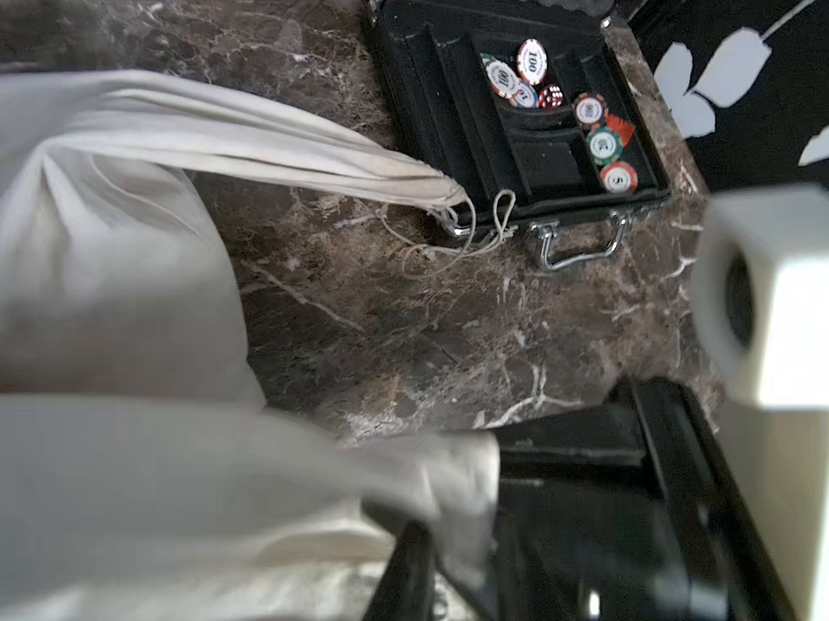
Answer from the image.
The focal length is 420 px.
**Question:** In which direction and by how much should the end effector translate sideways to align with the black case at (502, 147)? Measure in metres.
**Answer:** Something like 0.034 metres right.

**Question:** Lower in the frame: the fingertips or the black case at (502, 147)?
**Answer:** In the frame, the fingertips appear lower than the black case at (502, 147).

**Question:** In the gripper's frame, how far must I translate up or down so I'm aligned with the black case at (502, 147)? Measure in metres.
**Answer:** It's 0.032 metres up in the gripper's frame.

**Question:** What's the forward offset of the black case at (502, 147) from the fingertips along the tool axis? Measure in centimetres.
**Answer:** Approx. 33.2 centimetres.

